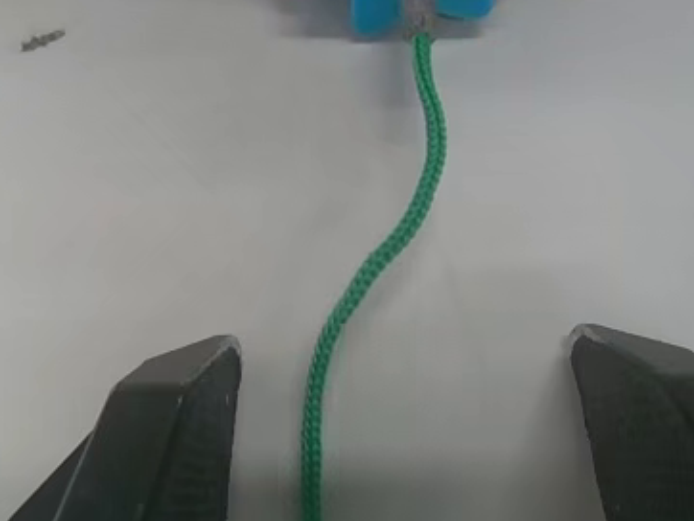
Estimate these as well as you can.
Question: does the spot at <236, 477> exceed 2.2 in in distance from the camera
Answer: Yep.

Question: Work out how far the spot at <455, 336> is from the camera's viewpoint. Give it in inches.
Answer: Approximately 4.0 in.

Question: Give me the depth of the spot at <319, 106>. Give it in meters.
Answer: Its depth is about 0.116 m.

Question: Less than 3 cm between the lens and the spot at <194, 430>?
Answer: Nope.

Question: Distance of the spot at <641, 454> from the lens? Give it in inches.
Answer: Estimated at 3.0 in.

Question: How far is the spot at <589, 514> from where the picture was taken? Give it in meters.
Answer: I'd say 0.094 m.

